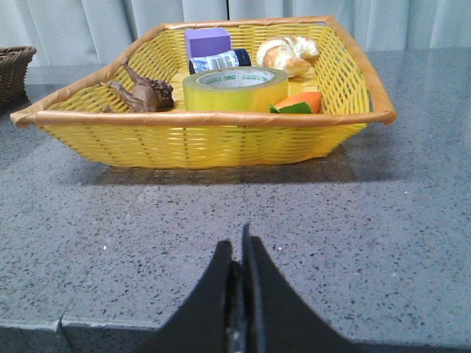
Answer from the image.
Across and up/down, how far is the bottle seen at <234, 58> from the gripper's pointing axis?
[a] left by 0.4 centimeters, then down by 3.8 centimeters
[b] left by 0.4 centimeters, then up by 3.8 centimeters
[b] left by 0.4 centimeters, then up by 3.8 centimeters
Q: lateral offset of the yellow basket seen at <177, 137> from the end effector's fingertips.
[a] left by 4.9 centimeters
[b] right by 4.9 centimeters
[a] left by 4.9 centimeters
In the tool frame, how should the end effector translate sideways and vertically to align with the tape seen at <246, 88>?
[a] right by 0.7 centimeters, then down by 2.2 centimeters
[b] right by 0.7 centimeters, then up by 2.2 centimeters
[b] right by 0.7 centimeters, then up by 2.2 centimeters
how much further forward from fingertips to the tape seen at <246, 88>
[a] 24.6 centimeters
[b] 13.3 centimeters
[a] 24.6 centimeters
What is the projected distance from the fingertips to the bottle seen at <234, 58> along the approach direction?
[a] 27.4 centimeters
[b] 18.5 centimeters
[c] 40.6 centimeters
[c] 40.6 centimeters
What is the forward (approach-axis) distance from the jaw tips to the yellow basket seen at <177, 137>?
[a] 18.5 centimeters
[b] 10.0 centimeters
[a] 18.5 centimeters
